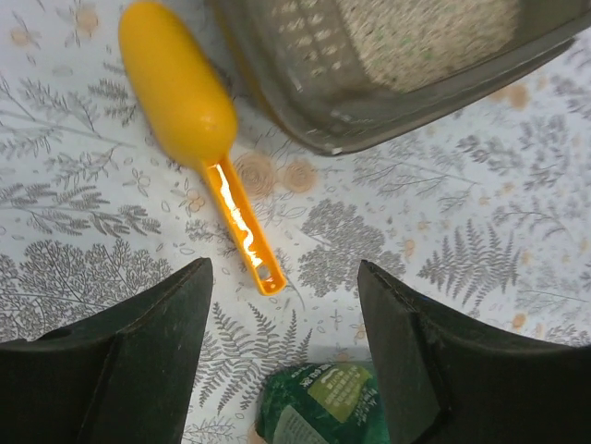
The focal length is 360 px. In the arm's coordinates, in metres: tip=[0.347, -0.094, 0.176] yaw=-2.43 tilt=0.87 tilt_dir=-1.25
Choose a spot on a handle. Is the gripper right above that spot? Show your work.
Handle: at (223, 179)
Where the gripper would land: (206, 230)
Error right in the picture: about 0.008 m
Error up in the picture: about 0.040 m
Picture right, in the arm's axes = (cos(yaw), sin(yaw)) = (cos(-2.43), sin(-2.43)) = (-0.757, -0.653)
Picture up, in the arm's axes = (-sin(yaw), cos(yaw)) = (0.653, -0.757)
Move = error right * picture right + error up * picture up = 0.008 * (-0.757, -0.653) + 0.040 * (0.653, -0.757) = (0.020, -0.036) m
New position = tip + move = (0.347, -0.094) + (0.020, -0.036) = (0.367, -0.130) m
Length of the move = sqrt(0.020^2 + (-0.036)^2) = 0.041 m
Lined up (within 0.02 m)? 0.041 >= 0.02, so no
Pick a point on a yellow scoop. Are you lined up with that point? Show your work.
Yellow scoop: at (186, 102)
Where the gripper would land: (206, 230)
Error right in the picture: about -0.021 m
Error up in the picture: about 0.091 m
Picture right, in the arm's axes = (cos(yaw), sin(yaw)) = (cos(-2.43), sin(-2.43)) = (-0.757, -0.653)
Picture up, in the arm's axes = (-sin(yaw), cos(yaw)) = (0.653, -0.757)
Move = error right * picture right + error up * picture up = -0.021 * (-0.757, -0.653) + 0.091 * (0.653, -0.757) = (0.075, -0.055) m
New position = tip + move = (0.347, -0.094) + (0.075, -0.055) = (0.422, -0.149) m
Length of the move = sqrt(0.075^2 + (-0.055)^2) = 0.093 m
Lined up (within 0.02 m)? 0.093 >= 0.02, so no
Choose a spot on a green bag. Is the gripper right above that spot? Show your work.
Green bag: at (315, 402)
Where the gripper would land: (206, 230)
Error right in the picture: about 0.072 m
Error up in the picture: about -0.135 m
Picture right, in the arm's axes = (cos(yaw), sin(yaw)) = (cos(-2.43), sin(-2.43)) = (-0.757, -0.653)
Picture up, in the arm's axes = (-sin(yaw), cos(yaw)) = (0.653, -0.757)
Move = error right * picture right + error up * picture up = 0.072 * (-0.757, -0.653) + (-0.135) * (0.653, -0.757) = (-0.143, 0.055) m
New position = tip + move = (0.347, -0.094) + (-0.143, 0.055) = (0.204, -0.039) m
Length of the move = sqrt((-0.143)^2 + 0.055^2) = 0.153 m
Lined up (within 0.02 m)? 0.153 >= 0.02, so no
